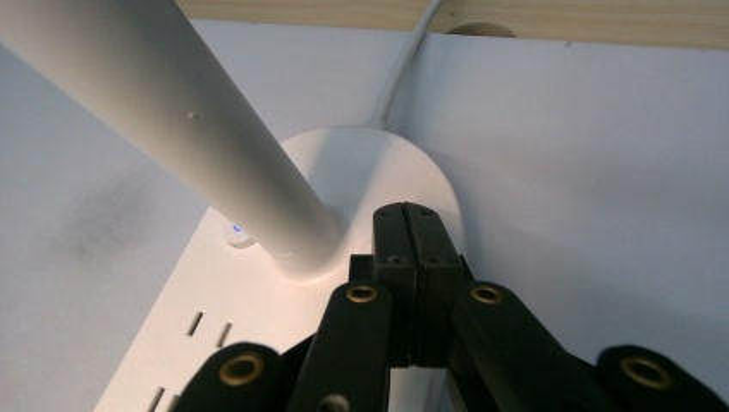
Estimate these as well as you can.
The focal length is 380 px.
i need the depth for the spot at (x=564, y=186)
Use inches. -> 5.6 inches
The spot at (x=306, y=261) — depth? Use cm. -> 11.2 centimetres
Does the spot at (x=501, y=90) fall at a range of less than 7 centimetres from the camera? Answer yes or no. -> no
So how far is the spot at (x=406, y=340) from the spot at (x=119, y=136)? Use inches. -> 9.6 inches
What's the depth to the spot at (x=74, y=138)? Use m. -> 0.254 metres
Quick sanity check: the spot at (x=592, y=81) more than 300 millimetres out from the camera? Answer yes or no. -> no
